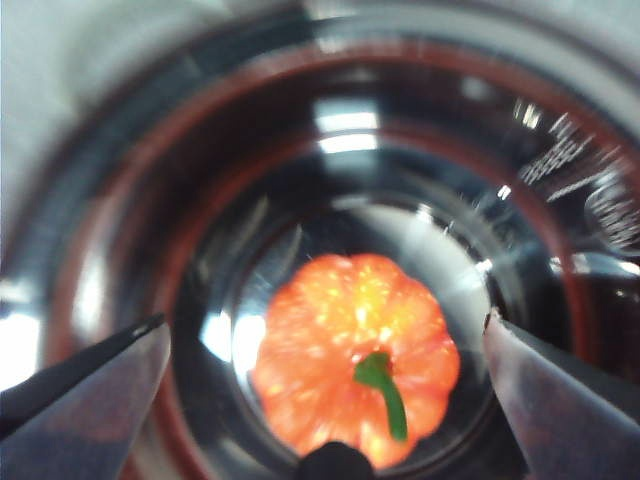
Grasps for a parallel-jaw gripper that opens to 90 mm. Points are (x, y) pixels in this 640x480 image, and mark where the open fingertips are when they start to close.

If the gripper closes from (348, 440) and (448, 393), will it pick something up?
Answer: Yes

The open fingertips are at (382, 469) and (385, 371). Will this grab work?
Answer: No

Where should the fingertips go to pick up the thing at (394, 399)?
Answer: [[352, 438], [443, 394]]

